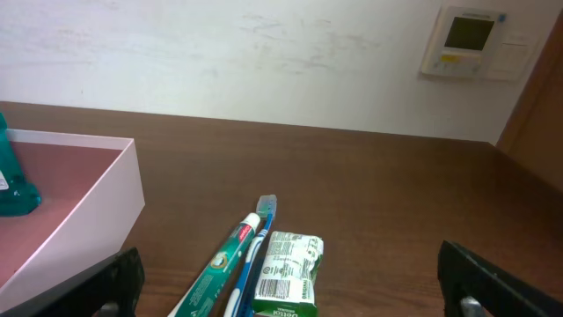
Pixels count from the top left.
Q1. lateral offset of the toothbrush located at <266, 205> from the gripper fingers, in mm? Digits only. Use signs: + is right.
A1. -17

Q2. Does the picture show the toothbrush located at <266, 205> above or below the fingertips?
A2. above

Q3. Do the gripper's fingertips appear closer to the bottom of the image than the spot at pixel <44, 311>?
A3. no

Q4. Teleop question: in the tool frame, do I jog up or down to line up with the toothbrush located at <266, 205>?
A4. down

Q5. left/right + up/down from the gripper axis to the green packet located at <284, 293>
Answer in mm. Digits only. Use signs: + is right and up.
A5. (4, -129)

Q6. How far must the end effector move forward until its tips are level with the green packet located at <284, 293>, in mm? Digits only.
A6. 96

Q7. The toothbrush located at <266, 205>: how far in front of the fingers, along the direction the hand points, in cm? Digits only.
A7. 23

